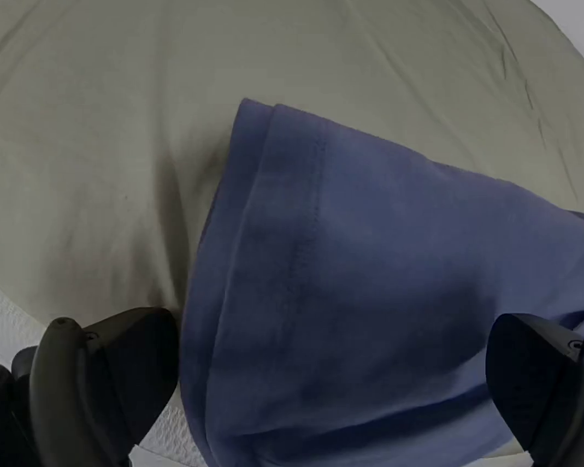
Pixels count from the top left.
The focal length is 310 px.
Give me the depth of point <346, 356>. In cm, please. approx. 8.5 centimetres
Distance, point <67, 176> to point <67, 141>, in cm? approx. 1.5 centimetres
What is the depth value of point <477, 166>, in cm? approx. 16.3 centimetres
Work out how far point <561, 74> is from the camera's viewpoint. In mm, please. approx. 334 millimetres
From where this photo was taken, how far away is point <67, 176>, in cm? approx. 9.4 centimetres
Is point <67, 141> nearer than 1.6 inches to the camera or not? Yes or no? no
